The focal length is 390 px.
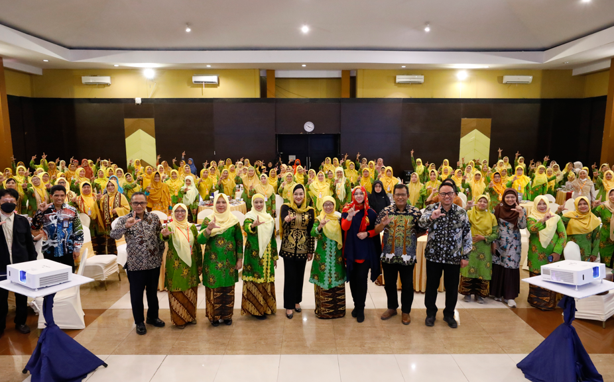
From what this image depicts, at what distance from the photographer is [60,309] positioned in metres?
4.27

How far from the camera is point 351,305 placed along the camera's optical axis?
16.1 ft

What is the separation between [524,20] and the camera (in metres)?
11.1

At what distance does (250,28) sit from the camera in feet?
39.1

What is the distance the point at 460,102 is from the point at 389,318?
1295 cm

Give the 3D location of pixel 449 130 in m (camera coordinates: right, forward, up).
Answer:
(5.68, 15.45, 2.41)

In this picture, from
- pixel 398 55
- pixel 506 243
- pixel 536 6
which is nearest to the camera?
pixel 506 243

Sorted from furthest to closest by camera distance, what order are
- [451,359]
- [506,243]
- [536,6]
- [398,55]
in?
[398,55], [536,6], [506,243], [451,359]

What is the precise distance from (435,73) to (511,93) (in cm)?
315

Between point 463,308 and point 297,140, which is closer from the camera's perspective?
point 463,308

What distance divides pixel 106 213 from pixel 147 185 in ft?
10.6

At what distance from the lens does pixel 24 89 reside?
15.0 metres

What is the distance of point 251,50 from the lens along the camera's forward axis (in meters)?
13.7

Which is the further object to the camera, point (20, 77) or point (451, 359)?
point (20, 77)

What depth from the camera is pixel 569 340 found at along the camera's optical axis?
316 cm

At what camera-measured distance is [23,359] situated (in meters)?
3.76

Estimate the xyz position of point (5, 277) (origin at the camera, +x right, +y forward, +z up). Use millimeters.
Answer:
(-3145, 4098, -906)

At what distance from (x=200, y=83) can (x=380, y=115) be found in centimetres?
718

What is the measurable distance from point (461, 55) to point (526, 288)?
10.3 metres

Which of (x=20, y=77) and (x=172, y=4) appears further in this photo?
(x=20, y=77)

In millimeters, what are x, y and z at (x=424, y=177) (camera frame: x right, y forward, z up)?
(3452, 11352, 409)

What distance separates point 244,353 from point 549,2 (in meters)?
11.0

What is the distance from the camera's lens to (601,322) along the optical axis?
14.4 ft
